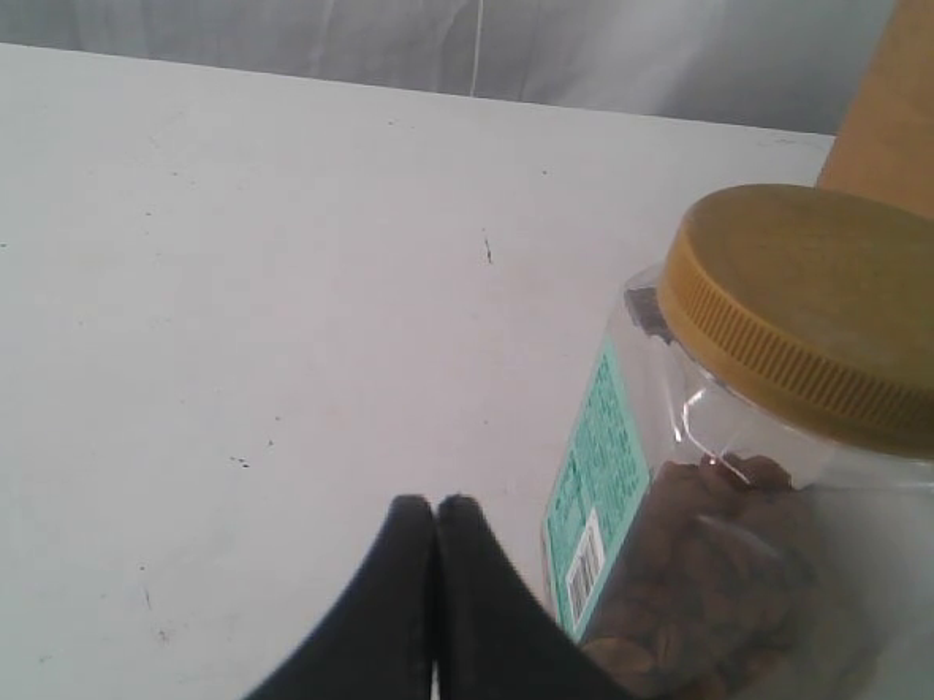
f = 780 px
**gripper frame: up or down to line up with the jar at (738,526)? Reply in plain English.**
To aim directly at the jar at (738,526), the end effector must shift, in its own frame, down.

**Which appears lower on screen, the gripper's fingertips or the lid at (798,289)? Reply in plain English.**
In the shot, the gripper's fingertips appear lower than the lid at (798,289).

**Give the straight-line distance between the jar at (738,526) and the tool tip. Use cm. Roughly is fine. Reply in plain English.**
Measured from the fingertips, the jar at (738,526) is 10 cm away.

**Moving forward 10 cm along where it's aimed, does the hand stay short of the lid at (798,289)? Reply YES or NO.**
NO

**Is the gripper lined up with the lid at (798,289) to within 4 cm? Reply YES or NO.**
NO

